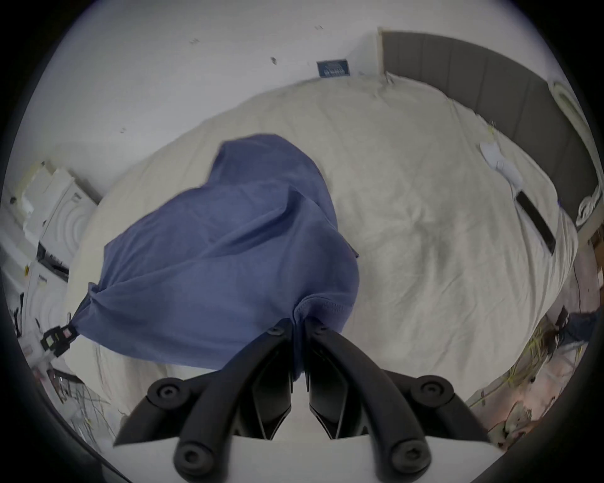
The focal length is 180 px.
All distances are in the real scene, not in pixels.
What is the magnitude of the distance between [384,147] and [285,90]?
0.684m

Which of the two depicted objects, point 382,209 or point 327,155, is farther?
point 327,155

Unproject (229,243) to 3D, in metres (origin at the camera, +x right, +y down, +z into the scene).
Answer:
(-0.098, 0.002, 0.229)

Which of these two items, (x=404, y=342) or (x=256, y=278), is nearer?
(x=404, y=342)

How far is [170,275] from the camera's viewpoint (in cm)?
23.2

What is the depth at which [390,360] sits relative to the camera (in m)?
0.140

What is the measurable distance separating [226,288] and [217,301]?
2.3 centimetres

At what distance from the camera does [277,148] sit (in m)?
0.307

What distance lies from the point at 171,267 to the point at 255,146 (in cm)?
26.7

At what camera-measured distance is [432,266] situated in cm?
17.4

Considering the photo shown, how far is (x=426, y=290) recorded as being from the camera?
0.164 m

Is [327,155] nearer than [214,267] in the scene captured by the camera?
No

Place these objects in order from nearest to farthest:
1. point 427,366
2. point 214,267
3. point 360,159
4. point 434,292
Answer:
point 427,366 < point 434,292 < point 214,267 < point 360,159

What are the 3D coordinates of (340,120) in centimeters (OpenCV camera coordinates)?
(9.2, -29.0, 36.0)

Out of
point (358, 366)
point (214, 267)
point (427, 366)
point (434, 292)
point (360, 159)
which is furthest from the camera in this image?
point (360, 159)

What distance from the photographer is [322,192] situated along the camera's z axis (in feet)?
0.798

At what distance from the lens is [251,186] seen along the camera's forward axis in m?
0.277

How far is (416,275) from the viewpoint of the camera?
0.175 m

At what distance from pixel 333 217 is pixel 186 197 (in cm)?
29.0

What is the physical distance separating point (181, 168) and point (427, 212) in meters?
0.600

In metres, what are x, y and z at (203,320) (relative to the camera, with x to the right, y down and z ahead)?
(-0.127, 0.101, 0.194)

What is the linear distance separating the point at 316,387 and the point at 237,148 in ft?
1.230

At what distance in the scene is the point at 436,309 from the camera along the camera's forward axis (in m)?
0.151
